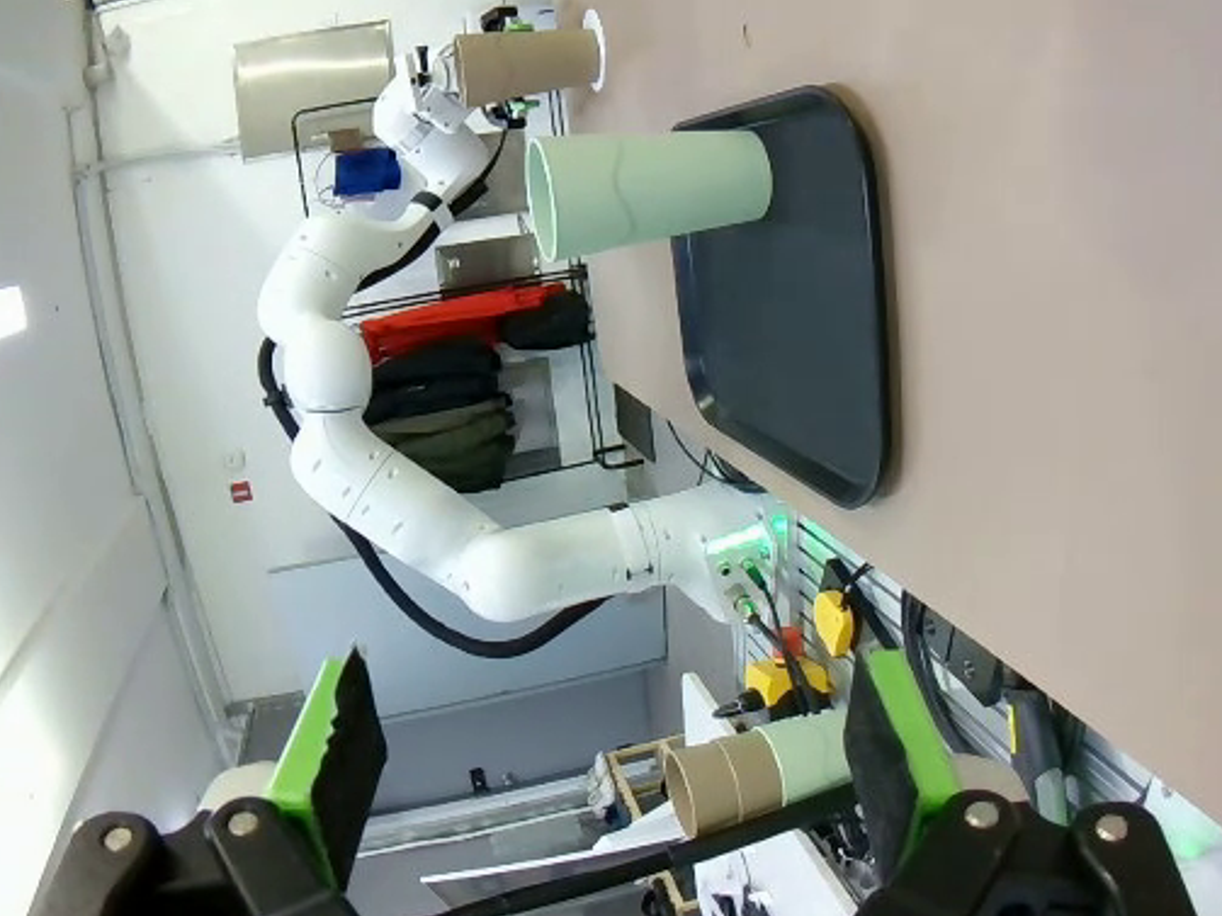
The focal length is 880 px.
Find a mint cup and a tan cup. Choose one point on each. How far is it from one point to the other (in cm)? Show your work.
Mint cup: at (608, 193), depth ≈ 54.5 cm
Tan cup: at (499, 66), depth ≈ 90.4 cm
Difference across the image ≈ 28.1 cm
Depth difference = 90.4 - 54.5 = 35.9 cm
Total distance = sqrt(difference across the image^2 + depth difference^2) = sqrt(28.1^2 + 35.9^2) = 45.6 cm
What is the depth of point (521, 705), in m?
5.068
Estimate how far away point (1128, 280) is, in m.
0.292
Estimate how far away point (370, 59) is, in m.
3.915
